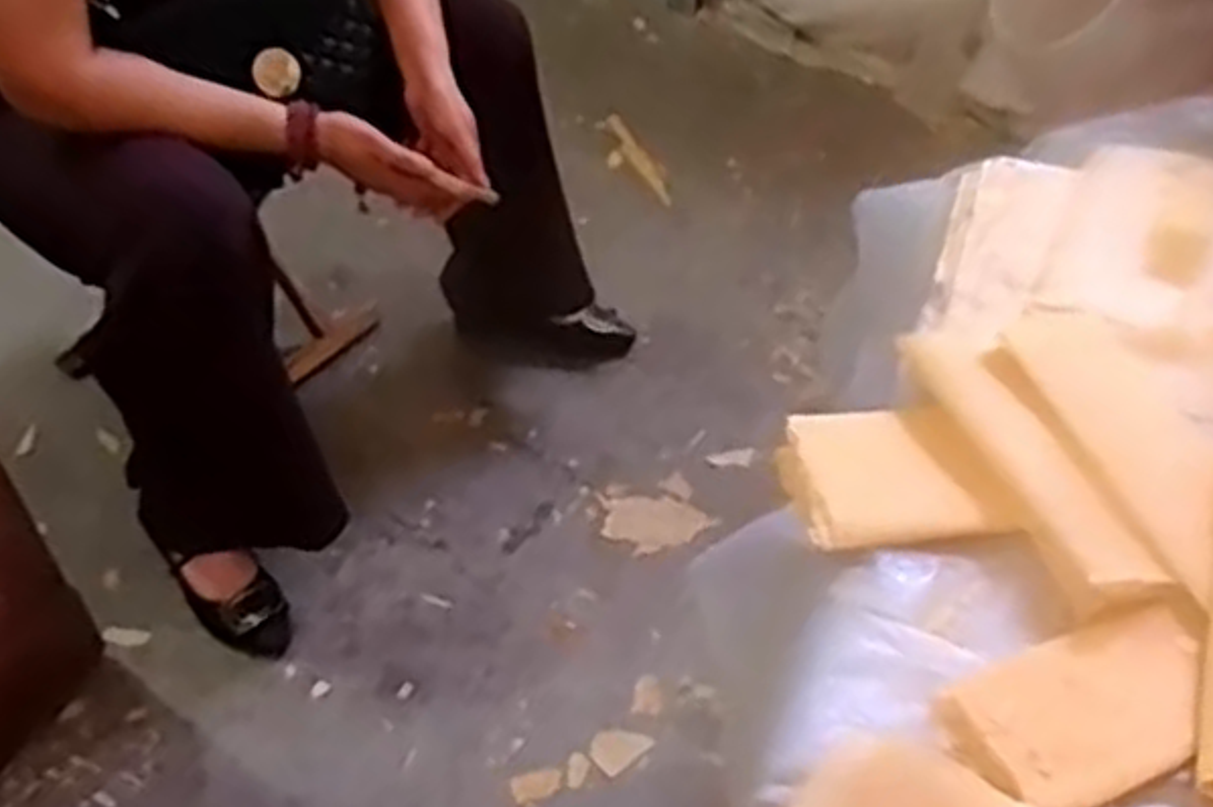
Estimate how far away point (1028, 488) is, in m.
0.864
